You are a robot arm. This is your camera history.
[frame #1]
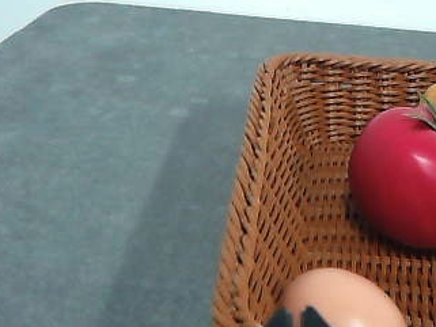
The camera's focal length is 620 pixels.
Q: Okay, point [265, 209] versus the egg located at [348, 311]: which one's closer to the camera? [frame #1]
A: the egg located at [348, 311]
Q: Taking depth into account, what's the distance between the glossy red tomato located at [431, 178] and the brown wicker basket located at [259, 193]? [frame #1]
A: approximately 0.082 m
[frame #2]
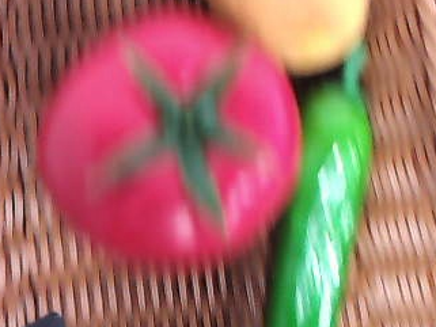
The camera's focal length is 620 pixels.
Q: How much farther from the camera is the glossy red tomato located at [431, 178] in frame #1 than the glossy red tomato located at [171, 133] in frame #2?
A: 0.100 m
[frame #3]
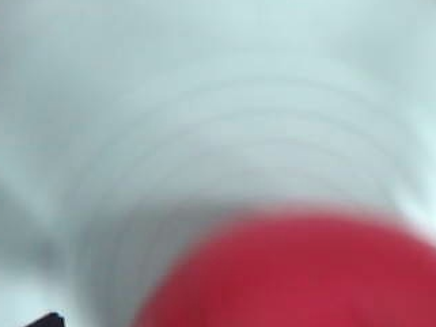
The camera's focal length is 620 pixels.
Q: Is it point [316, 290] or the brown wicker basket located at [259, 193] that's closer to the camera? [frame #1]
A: point [316, 290]
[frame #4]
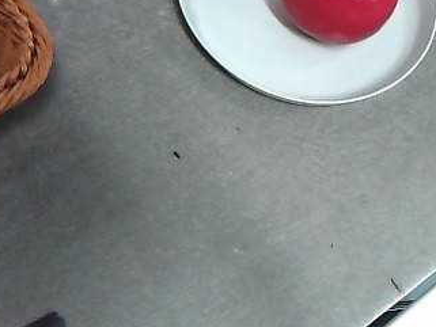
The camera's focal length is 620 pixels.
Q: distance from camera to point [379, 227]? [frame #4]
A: approximately 0.384 m
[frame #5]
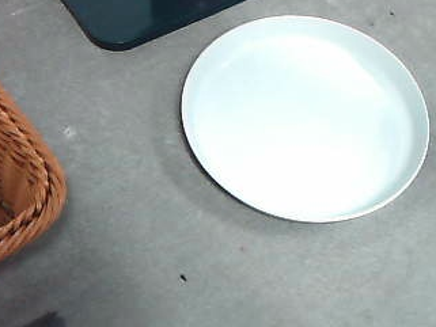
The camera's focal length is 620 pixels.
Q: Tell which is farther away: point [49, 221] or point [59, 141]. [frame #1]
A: point [59, 141]
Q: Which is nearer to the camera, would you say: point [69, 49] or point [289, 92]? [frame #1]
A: point [289, 92]
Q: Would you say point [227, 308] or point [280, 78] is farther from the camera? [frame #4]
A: point [280, 78]
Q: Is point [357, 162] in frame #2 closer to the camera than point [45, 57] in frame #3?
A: nope
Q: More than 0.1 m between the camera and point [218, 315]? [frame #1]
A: yep
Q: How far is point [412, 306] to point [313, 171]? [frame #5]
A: approximately 0.118 m
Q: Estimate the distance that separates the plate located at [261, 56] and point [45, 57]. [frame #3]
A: approximately 0.044 m
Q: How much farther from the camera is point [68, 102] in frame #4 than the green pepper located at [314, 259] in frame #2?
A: 0.181 m
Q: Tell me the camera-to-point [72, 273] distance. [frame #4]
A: approximately 0.362 m
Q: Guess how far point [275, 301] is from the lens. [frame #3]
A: approximately 0.108 m
